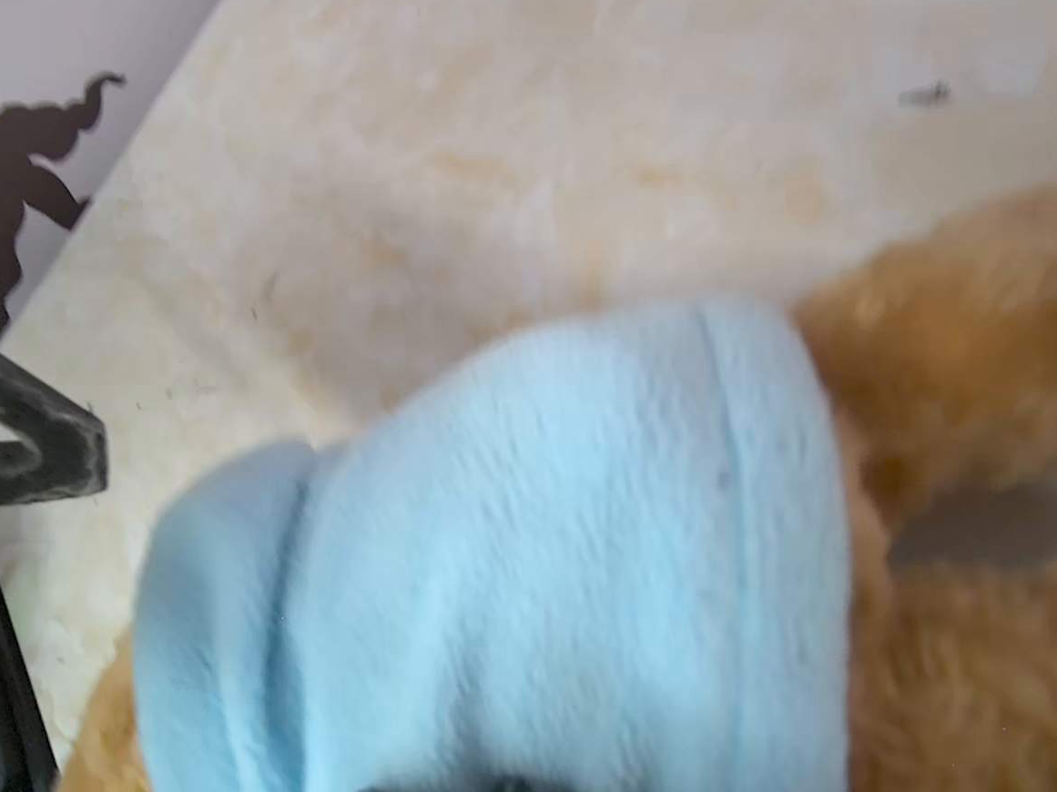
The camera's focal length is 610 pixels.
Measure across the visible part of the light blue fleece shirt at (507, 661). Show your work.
Physical span ≈ 11.8 cm
Opposite edges: (137, 694), (848, 631)
Span in pixels = √((848 - 137)² + (694 - 631)²) = 714 px
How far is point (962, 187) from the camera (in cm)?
17.8
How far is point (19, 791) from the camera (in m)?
0.31
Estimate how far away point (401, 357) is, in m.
0.27
